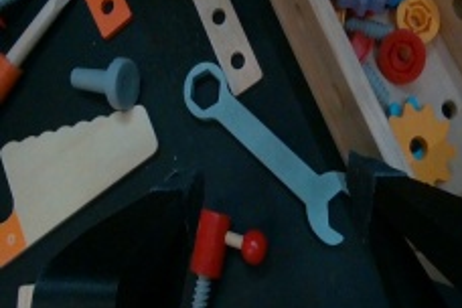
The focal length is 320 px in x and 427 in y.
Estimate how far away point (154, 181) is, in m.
0.258
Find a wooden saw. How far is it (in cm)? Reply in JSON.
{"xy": [72, 171], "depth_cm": 25.8}
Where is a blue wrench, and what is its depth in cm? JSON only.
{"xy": [264, 140], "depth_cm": 25.5}
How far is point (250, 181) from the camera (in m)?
0.255
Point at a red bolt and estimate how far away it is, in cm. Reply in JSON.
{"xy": [213, 262], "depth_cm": 22.4}
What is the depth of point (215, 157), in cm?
25.9
